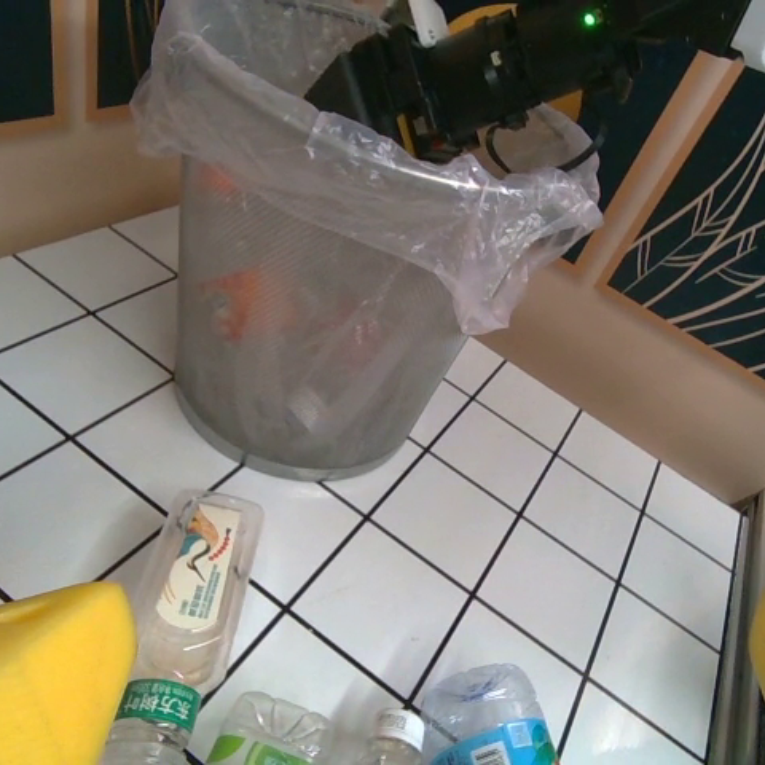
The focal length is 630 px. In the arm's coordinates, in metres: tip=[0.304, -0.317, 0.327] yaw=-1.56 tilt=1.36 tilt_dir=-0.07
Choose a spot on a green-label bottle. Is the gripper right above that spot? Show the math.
Green-label bottle: pixel (150, 706)
Spot straight below the gripper: below the image
Gap right in the image ≈ -0.053 m
Gap up in the image ≈ 0.088 m
Image right, in the arm's axes = (cos(yaw), sin(yaw)) = (cos(-1.56), sin(-1.56)) = (0.011, -1.000)
Image up, in the arm's axes = (-sin(yaw), cos(yaw)) = (1.000, 0.011)
Move = gap right × image right + gap up × image up = -0.053 × (0.011, -1.000) + 0.088 × (1.000, 0.011) = (0.087, 0.054) m
Goal = tip + move = (0.304, -0.317) + (0.087, 0.054) = (0.391, -0.263) m
Length of the move = √(0.087² + 0.054²) = 0.102 m
Lined up (within 0.02 m)? 0.102 ≥ 0.02, so no
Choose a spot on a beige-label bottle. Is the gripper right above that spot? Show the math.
Beige-label bottle: pixel (201, 577)
Spot straight below the gripper: below the image
Gap right in the image ≈ -0.048 m
Gap up in the image ≈ 0.154 m
Image right, in the arm's axes = (cos(yaw), sin(yaw)) = (cos(-1.56), sin(-1.56)) = (0.011, -1.000)
Image up, in the arm's axes = (-sin(yaw), cos(yaw)) = (1.000, 0.011)
Move = gap right × image right + gap up × image up = -0.048 × (0.011, -1.000) + 0.154 × (1.000, 0.011) = (0.153, 0.050) m
Goal = tip + move = (0.304, -0.317) + (0.153, 0.050) = (0.457, -0.267) m
Length of the move = √(0.153² + 0.050²) = 0.161 m
Lined up (within 0.02 m)? 0.161 ≥ 0.02, so no
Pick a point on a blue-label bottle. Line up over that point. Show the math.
Blue-label bottle: pixel (485, 725)
Spot straight below the gripper: below the image
Gap right in the image ≈ 0.120 m
Gap up in the image ≈ 0.099 m
Image right, in the arm's axes = (cos(yaw), sin(yaw)) = (cos(-1.56), sin(-1.56)) = (0.011, -1.000)
Image up, in the arm's axes = (-sin(yaw), cos(yaw)) = (1.000, 0.011)
Move = gap right × image right + gap up × image up = 0.120 × (0.011, -1.000) + 0.099 × (1.000, 0.011) = (0.100, -0.119) m
Goal = tip + move = (0.304, -0.317) + (0.100, -0.119) = (0.404, -0.436) m
Length of the move = √(0.100² + (-0.119)²) = 0.155 m
Already lined up (within 0.02 m)? 0.155 ≥ 0.02, so no
